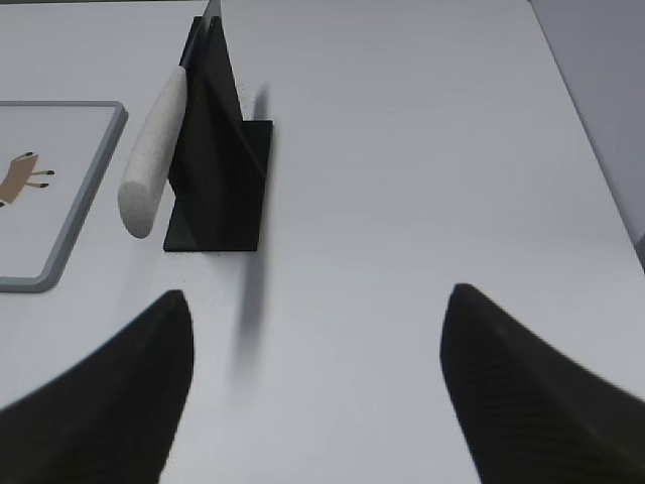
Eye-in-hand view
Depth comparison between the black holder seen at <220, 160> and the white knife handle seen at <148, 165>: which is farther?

That would be the black holder.

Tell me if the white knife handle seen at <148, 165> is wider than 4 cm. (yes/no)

No.

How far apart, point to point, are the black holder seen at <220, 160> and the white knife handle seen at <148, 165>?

Around 14.1 cm, point to point.

